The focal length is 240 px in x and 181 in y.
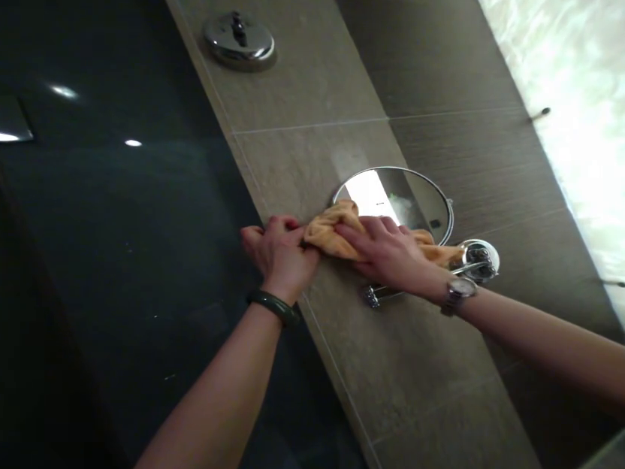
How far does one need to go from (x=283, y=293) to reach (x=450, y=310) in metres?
0.18

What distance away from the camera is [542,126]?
417mm

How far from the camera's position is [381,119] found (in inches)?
15.17

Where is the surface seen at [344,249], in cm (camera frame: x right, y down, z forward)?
(4.1, 2.4, 29.2)

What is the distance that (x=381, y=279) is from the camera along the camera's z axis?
0.894 feet

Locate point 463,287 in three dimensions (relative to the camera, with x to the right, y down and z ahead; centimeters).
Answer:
(16.0, 7.5, 22.9)

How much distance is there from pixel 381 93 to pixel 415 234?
1.090ft

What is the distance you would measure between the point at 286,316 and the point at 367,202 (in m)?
1.76

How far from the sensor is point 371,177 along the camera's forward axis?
66.22 inches

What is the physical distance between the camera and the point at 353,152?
371 millimetres

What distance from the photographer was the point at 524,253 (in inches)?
15.45

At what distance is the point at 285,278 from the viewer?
274mm

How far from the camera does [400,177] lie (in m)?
1.72

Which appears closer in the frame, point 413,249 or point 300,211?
point 413,249

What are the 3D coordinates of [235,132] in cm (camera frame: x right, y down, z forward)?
(-10.4, -19.2, 35.7)

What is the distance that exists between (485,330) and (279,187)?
0.34 m

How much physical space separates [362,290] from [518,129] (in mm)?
535

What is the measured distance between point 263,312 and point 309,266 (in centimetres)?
7.7

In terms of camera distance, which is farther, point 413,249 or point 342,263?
point 342,263

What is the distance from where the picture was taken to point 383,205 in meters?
1.77
